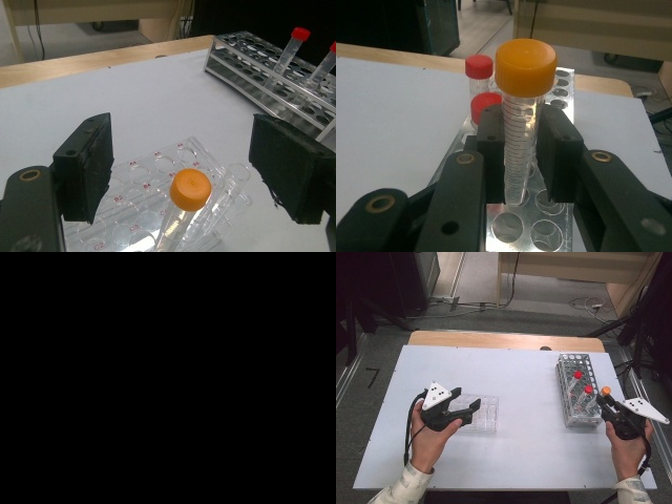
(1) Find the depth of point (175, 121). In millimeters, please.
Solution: 343
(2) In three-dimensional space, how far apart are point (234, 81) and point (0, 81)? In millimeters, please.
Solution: 410
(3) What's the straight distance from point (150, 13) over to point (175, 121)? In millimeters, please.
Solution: 1600
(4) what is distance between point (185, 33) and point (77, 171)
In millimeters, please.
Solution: 1954
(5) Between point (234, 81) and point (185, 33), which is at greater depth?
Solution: point (185, 33)
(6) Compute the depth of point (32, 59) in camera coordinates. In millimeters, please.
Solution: 1580
